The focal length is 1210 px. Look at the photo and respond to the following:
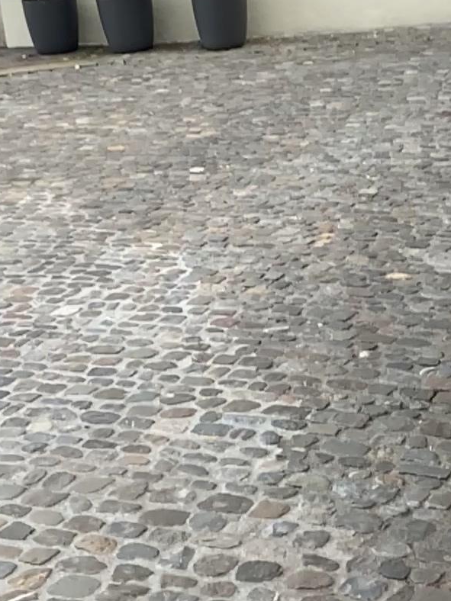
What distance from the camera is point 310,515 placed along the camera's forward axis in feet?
9.93

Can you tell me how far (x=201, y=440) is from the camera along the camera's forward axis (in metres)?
3.52

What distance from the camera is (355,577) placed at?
273cm

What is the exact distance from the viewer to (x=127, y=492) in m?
3.26

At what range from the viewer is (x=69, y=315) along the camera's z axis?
4.72m

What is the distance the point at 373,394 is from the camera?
3.69m

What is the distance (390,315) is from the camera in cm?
435

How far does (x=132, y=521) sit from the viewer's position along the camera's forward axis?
311 centimetres

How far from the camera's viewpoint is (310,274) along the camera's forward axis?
192 inches
